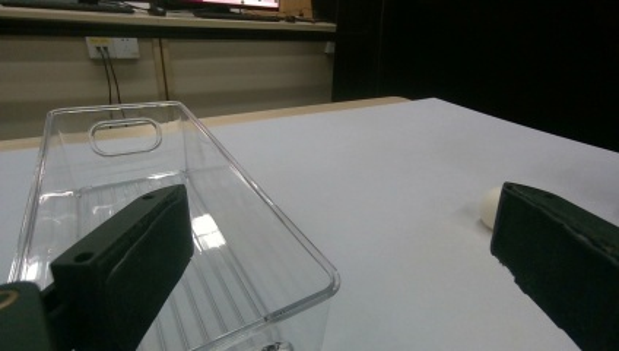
<question>From where this photo was taken, how far away is point column 272, row 313 (inches)? Number only.</question>
<answer>4.1</answer>
<question>Which has more distance from the camera: point column 158, row 163 or point column 162, row 21?</question>
<answer>point column 162, row 21</answer>
<question>camera to point column 361, row 73 distance pls
Report lengths in inches. Number only.</question>
<answer>57.7</answer>
<question>Say the depth of point column 107, row 37. Report lengths in inches. Number only.</question>
<answer>46.5</answer>
<question>Next: point column 359, row 27 or point column 415, row 325, which is closer to the camera?</question>
<answer>point column 415, row 325</answer>
<question>Give me the direct distance from point column 361, row 73 to point column 415, row 325. Report lengths in inches. Number only.</question>
<answer>55.3</answer>
